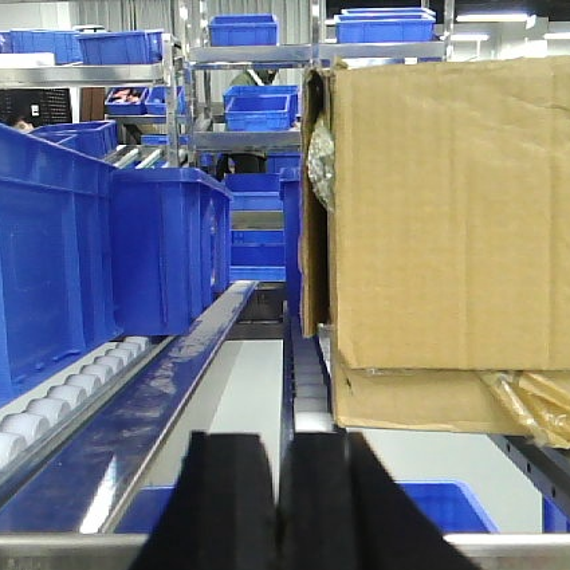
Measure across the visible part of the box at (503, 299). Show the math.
Physical span ≈ 18.7 cm
Edge pixels: (503, 62), (503, 432)
Span in the image = 432 - 62 = 370 px
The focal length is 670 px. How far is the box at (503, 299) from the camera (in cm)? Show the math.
Depth = focal length * physical span / span in the image = 670 * 18.7 / 370 = 33.9 cm
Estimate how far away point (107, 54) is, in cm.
258.8
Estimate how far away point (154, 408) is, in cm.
33.1
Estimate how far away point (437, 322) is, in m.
0.34
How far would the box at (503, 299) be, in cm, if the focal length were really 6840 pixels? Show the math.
Depth = focal length * physical span / span in the image = 6840 * 18.7 / 370 = 345.7 cm
